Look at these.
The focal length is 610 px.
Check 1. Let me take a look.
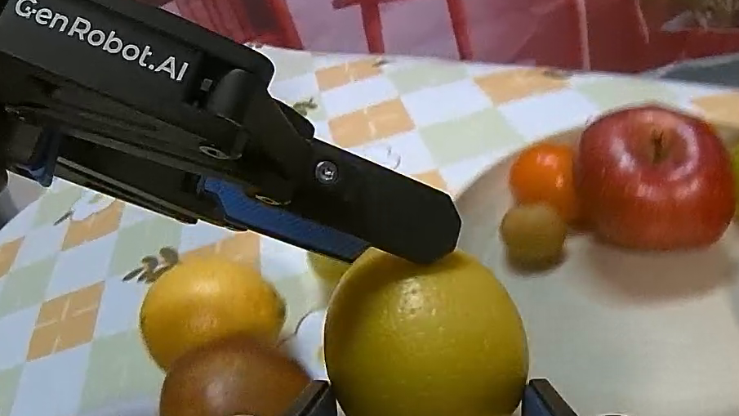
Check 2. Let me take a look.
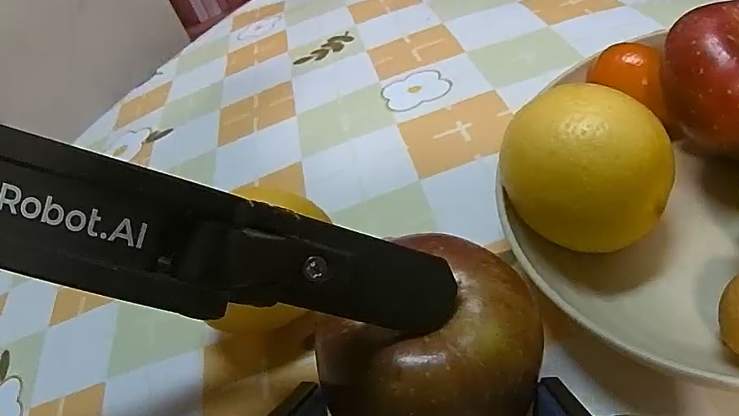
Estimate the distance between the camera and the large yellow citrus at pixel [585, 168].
18.3 cm.

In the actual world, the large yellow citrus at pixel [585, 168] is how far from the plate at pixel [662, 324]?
5.5 cm.

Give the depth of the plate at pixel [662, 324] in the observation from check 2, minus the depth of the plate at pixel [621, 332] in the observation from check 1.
-4.8 cm.

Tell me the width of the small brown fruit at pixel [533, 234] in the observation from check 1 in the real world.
2.9 cm.

